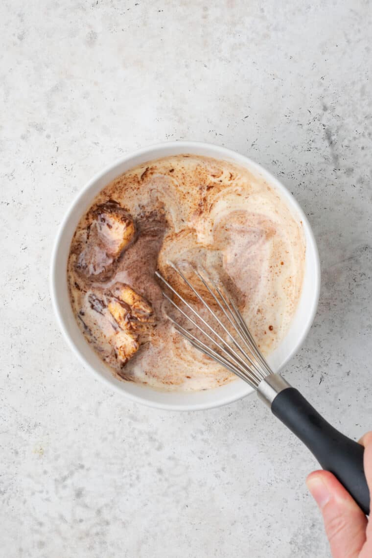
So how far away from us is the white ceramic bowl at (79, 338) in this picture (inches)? About 19.6 in.
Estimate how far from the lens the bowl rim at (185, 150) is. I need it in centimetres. About 48.2 cm.
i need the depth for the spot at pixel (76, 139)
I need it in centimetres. About 53.6 cm.
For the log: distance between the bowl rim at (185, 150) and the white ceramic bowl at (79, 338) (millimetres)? About 139 mm.
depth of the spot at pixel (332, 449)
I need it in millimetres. About 411 mm.
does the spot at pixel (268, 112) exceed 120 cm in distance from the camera Nope.
